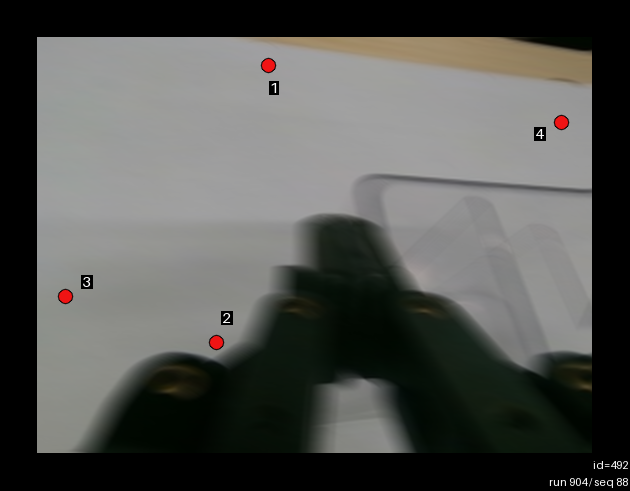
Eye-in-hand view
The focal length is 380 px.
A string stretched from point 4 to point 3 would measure 0.400m.
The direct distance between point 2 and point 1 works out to 0.207m.
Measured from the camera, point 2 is 0.177m away.
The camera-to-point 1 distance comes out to 0.279m.
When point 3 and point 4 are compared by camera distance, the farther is point 4.
